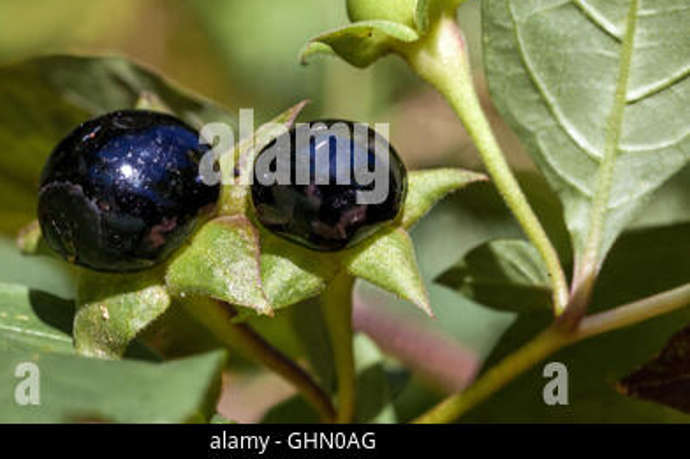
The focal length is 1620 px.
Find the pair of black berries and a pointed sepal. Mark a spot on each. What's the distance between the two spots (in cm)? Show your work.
Pair of black berries: at (169, 189), depth: about 13.4 cm
Pointed sepal: at (220, 264), depth: about 13.3 cm
Difference across the image: about 0.8 cm
Depth difference = 13.4 - 13.3 = 0.1 cm
Distance = sqrt(difference across the image^2 + depth difference^2) = sqrt(0.8^2 + 0.1^2) = 0.8 cm
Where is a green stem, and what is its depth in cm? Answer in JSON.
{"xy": [469, 109], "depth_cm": 14.7}
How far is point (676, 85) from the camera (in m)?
0.14
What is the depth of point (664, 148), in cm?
14.5
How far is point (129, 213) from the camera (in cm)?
13.3
